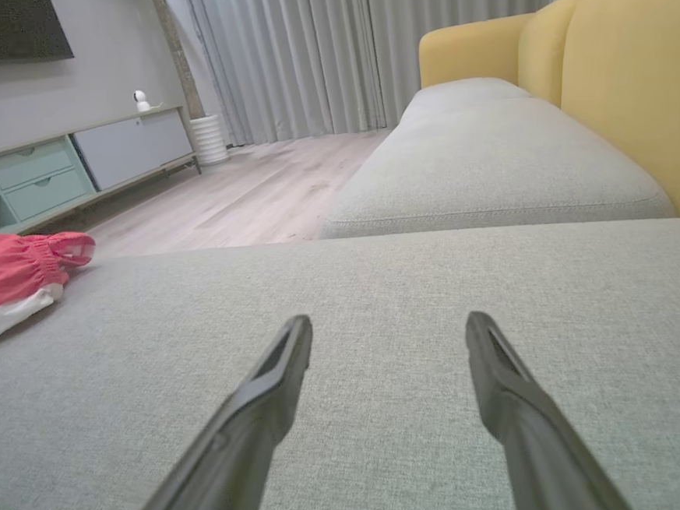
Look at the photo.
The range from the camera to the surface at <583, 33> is 1.1m.
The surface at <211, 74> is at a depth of 3.9m.
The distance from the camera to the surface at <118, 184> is 2.4m.
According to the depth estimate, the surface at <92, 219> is 2.5m from the camera.
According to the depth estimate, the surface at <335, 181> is 2.2m from the camera.
